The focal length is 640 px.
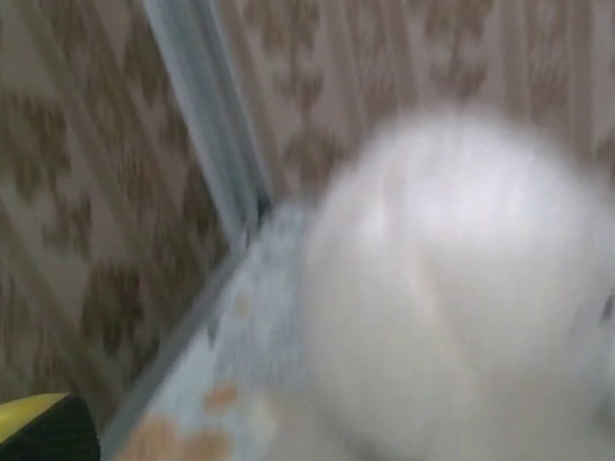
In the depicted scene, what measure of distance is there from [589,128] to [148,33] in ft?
1.191

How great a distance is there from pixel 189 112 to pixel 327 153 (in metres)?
0.127

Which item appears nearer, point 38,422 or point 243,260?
point 38,422

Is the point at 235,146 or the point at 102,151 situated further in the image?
the point at 235,146

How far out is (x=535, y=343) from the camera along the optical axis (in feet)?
0.512

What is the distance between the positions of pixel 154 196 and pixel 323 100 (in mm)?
164

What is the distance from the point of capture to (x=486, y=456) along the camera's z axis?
0.521 feet

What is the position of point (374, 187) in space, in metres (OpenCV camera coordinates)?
(0.019, -0.012, 0.181)

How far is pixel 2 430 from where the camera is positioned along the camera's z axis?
0.085 metres

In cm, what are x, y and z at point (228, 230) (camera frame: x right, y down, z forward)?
(-7.4, -0.1, 63.4)

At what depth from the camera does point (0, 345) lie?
41.1 cm

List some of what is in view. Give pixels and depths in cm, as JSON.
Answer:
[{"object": "blurred dog", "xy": [468, 335], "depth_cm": 15.5}]

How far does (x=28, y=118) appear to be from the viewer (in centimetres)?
42.1

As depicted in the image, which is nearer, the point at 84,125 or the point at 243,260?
the point at 84,125

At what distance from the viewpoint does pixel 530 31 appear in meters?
0.460

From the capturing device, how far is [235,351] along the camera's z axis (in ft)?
1.473

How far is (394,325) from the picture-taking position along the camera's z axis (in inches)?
6.44

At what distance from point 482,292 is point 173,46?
442 mm
